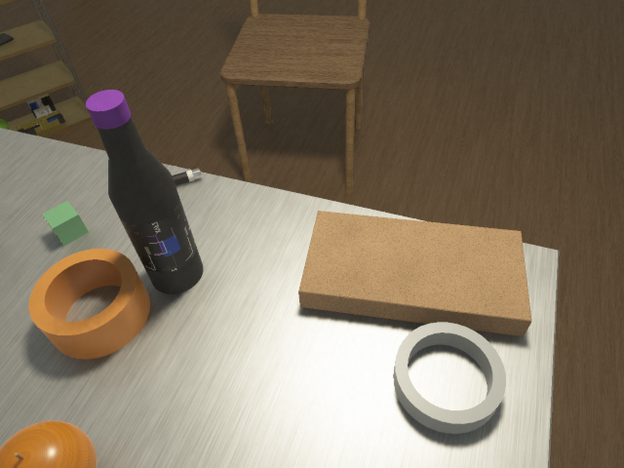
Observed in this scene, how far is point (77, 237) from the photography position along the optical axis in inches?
24.00

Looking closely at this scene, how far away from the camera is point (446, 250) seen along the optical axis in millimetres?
534

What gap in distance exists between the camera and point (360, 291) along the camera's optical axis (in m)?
0.505

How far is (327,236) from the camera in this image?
21.84 inches

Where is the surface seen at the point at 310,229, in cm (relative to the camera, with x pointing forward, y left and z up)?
(60.3, 0.2, 0.5)

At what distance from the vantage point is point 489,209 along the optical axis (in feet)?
5.660

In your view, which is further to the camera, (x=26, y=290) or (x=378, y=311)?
(x=26, y=290)

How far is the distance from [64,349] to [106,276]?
90 mm

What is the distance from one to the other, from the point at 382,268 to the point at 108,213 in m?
0.362

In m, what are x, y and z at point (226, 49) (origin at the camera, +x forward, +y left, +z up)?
(2.533, 0.437, 0.946)

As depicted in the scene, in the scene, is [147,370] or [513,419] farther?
[147,370]

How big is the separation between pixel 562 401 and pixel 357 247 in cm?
103.1

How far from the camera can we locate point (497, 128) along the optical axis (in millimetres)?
2016

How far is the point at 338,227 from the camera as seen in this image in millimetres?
563

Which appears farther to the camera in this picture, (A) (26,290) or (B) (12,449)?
(A) (26,290)

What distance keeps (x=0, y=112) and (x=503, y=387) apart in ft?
8.217

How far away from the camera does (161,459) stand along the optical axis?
43.5 centimetres
